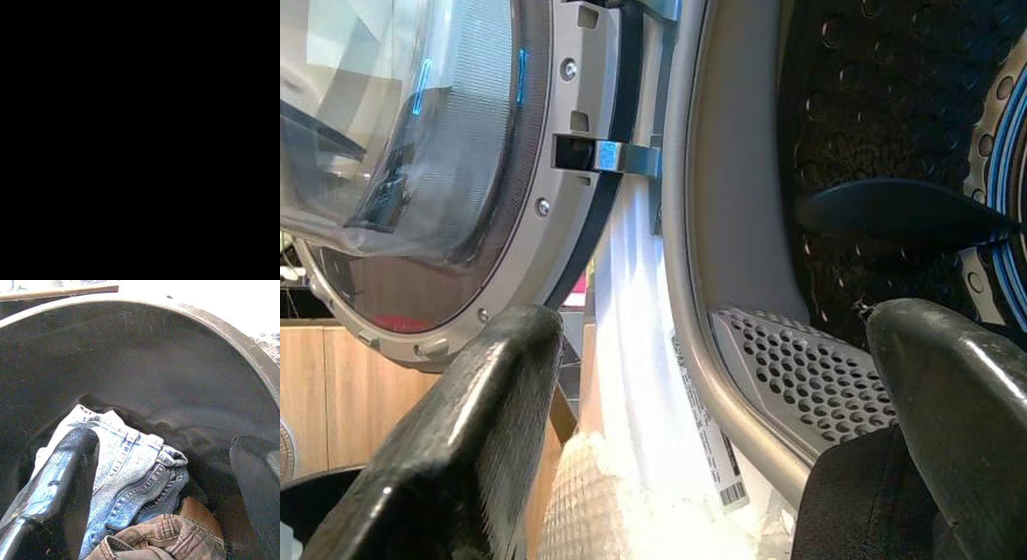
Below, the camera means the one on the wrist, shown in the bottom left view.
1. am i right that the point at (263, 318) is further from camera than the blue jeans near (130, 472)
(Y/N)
N.
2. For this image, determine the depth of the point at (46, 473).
3 inches.
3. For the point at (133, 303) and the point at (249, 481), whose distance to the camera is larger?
The point at (133, 303).
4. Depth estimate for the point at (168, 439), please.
14 inches.
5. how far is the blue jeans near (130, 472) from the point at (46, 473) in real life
10 inches.
